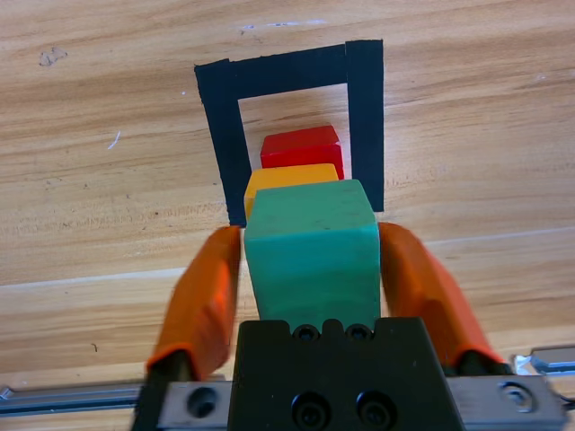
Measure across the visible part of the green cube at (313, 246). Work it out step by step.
True size ≈ 4.0 cm
Opposite edges: (245, 251), (379, 243)
Size in the image = √((379 - 245)² + (251 - 243)²) = 134 px
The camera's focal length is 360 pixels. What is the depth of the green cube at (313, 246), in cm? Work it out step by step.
Depth = focal length · true size / size in the image = 360 · 4.0 / 134 = 10.7 cm
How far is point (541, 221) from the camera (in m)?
0.234
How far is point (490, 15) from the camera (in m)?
0.180
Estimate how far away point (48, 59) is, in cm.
19.2
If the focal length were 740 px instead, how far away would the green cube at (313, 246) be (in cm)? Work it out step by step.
Depth = focal length · true size / size in the image = 740 · 4.0 / 134 = 22.1 cm
